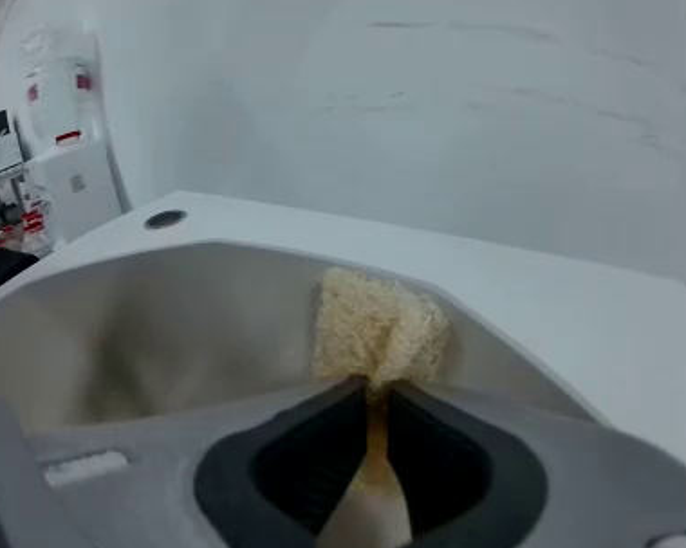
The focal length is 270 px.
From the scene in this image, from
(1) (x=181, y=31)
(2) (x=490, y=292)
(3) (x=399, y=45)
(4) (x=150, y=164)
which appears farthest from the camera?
(4) (x=150, y=164)

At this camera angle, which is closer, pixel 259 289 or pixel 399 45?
pixel 259 289

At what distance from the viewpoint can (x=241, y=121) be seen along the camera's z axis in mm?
620

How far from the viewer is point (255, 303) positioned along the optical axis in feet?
0.516

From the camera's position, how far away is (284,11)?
0.438 metres

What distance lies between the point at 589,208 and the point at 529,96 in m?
0.255

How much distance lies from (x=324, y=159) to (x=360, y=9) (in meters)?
0.325

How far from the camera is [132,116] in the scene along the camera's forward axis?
2.565ft

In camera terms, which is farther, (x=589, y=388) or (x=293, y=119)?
(x=293, y=119)

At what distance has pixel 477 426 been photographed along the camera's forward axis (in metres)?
0.067

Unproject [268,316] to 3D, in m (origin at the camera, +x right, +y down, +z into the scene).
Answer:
(-0.043, 0.025, 0.158)

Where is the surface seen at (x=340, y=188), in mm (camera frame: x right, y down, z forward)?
(-8, -196, 607)

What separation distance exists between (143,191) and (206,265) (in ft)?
3.652

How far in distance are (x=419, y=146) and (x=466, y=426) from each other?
1.738 feet

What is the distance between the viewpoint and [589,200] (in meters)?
0.408

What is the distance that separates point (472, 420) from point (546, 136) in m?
0.547

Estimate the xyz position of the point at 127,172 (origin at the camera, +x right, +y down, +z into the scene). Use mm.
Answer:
(-900, -392, 942)

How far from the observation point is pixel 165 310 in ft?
0.508

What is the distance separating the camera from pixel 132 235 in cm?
37.5

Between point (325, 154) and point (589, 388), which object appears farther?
point (325, 154)

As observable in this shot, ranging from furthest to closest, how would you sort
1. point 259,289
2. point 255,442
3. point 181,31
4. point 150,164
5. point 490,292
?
1. point 150,164
2. point 181,31
3. point 490,292
4. point 259,289
5. point 255,442

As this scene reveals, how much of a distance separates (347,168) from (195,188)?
0.534 metres

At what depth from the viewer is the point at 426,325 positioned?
112 millimetres
